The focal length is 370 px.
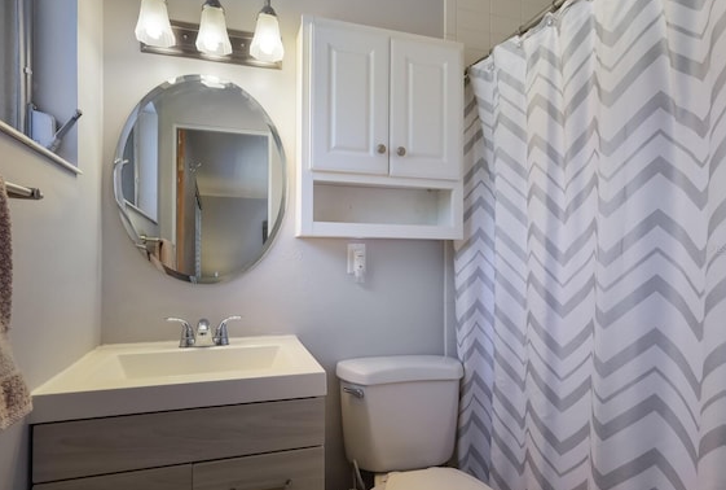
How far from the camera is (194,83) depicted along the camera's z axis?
52.7 inches

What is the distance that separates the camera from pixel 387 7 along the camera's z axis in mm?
1577

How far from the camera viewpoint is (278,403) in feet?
3.23

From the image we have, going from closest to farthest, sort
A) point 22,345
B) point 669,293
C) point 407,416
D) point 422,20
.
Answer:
point 22,345
point 669,293
point 407,416
point 422,20

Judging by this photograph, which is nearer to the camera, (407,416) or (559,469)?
(559,469)

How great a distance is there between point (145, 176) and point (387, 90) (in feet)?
3.09

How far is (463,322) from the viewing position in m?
1.55

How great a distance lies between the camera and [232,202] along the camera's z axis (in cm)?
138

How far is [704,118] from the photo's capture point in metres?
0.83

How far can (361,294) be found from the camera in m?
1.52

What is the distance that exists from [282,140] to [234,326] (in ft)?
2.42

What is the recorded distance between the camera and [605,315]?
978mm

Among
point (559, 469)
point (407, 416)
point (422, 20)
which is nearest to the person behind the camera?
point (559, 469)

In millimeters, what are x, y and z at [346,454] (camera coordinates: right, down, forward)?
(-69, 816, 1429)

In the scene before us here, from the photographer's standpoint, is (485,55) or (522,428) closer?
(522,428)

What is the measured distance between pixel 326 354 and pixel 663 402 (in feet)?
3.35

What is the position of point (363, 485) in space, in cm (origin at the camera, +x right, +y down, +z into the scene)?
(0, 91, 139)

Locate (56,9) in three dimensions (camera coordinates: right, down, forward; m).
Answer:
(-0.86, -0.66, 1.00)

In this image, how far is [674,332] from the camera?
34.3 inches

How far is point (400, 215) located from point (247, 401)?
0.95 m

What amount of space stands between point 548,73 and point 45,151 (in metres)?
1.41

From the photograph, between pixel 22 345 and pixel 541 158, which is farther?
pixel 541 158

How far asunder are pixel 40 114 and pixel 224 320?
0.81 meters
